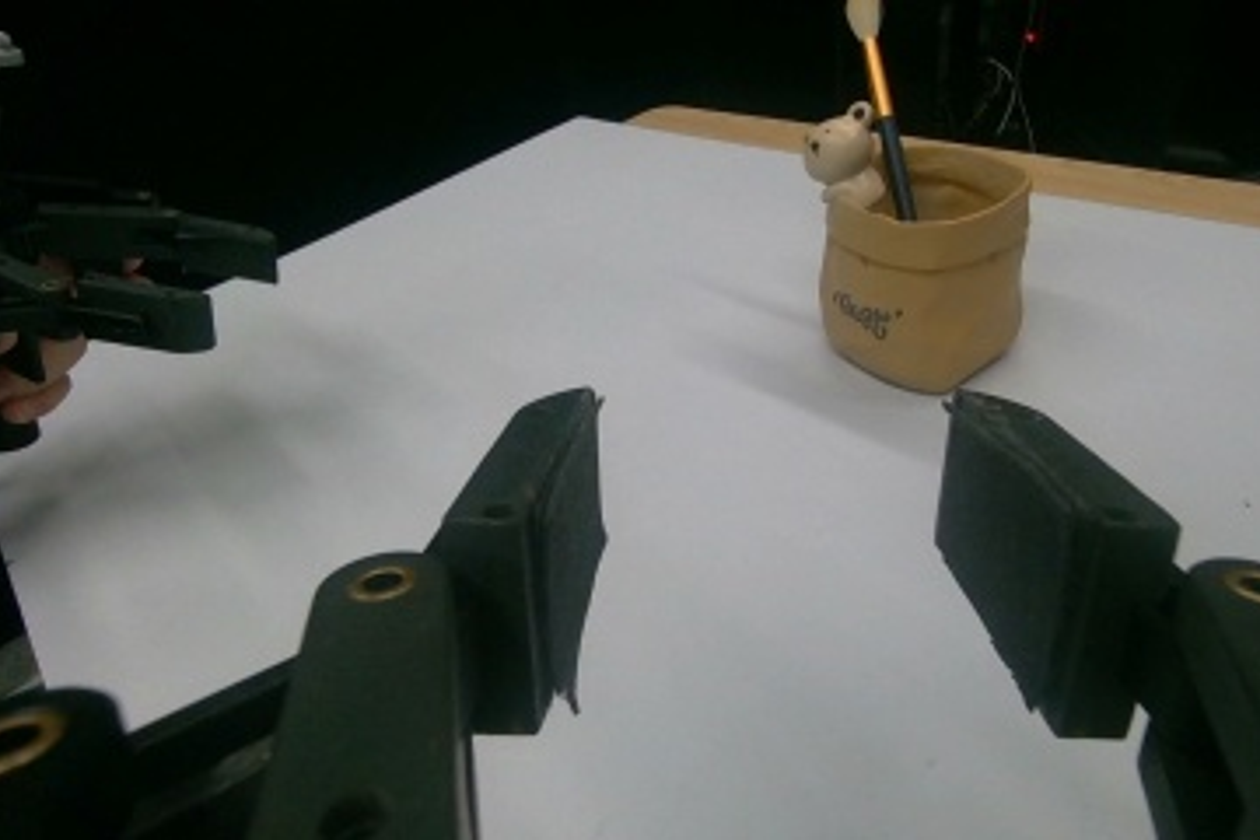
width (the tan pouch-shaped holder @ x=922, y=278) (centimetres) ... 8
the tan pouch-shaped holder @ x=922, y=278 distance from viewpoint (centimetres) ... 28
